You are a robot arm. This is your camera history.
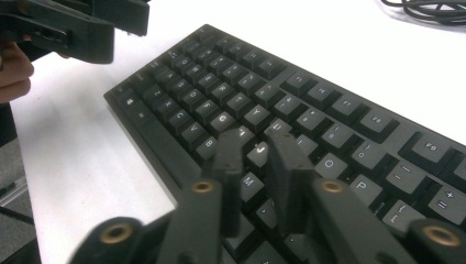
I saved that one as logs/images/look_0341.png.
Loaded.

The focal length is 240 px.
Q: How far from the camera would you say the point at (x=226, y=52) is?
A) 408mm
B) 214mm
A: B
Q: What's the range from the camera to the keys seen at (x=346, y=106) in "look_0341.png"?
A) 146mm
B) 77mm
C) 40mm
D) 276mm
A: A
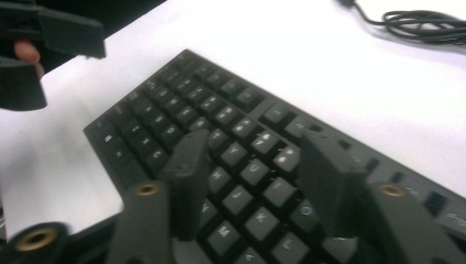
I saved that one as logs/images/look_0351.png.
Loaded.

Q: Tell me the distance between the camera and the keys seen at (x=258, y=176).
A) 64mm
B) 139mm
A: B
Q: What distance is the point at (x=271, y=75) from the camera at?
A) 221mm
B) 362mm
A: A
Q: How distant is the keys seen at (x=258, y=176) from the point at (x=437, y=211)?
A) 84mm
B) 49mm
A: A
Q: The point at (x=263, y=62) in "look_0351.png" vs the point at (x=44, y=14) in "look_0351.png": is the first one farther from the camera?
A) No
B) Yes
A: B
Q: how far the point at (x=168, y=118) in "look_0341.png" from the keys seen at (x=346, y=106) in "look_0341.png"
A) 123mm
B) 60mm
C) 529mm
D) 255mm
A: A
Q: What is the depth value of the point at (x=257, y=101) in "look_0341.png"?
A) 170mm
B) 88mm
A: A
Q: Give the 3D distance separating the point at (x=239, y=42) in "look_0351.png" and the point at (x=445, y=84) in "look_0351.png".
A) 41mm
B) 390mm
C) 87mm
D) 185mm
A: D
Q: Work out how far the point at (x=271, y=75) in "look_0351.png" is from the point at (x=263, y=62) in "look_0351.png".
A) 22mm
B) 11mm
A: A
